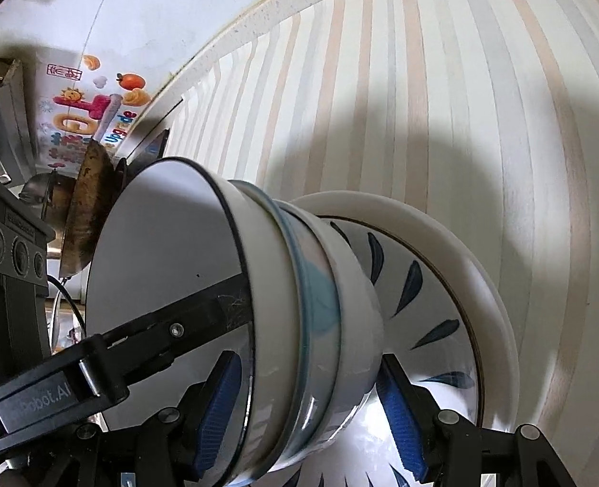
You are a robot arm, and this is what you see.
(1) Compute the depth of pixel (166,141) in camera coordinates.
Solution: 50.5 centimetres
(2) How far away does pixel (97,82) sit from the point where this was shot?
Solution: 41.9 centimetres
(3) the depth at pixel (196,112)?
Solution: 42.0 centimetres
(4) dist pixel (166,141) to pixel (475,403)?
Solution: 58.9 centimetres
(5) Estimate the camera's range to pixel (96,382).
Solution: 5.8 centimetres
